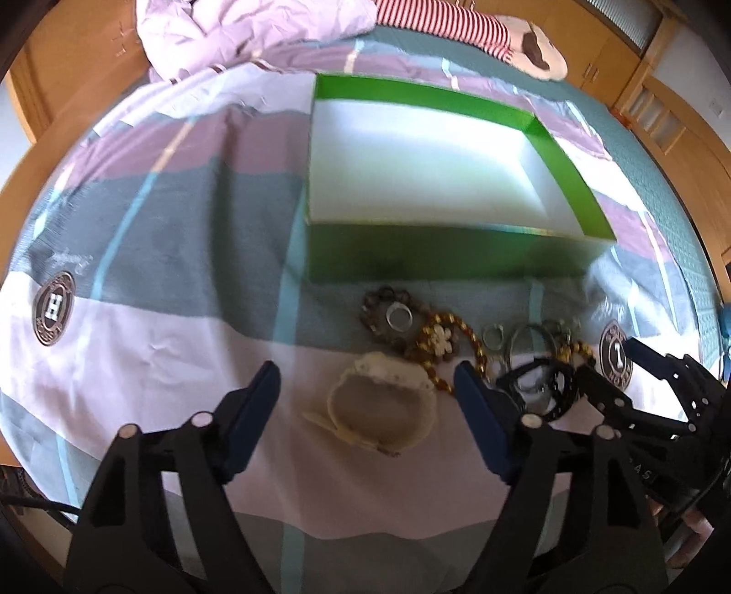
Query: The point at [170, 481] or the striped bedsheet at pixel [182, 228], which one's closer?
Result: the point at [170, 481]
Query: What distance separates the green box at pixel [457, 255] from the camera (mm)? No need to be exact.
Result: ~184 mm
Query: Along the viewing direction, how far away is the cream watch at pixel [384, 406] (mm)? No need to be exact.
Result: ~175 mm
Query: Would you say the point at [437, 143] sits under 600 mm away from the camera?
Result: yes
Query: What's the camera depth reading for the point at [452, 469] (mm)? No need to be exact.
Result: ~160 mm
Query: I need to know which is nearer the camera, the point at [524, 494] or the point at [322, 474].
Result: the point at [524, 494]
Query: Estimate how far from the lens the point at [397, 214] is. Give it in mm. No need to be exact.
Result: ~242 mm
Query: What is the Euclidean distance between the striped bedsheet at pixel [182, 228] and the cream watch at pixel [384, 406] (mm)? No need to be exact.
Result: ~221 mm
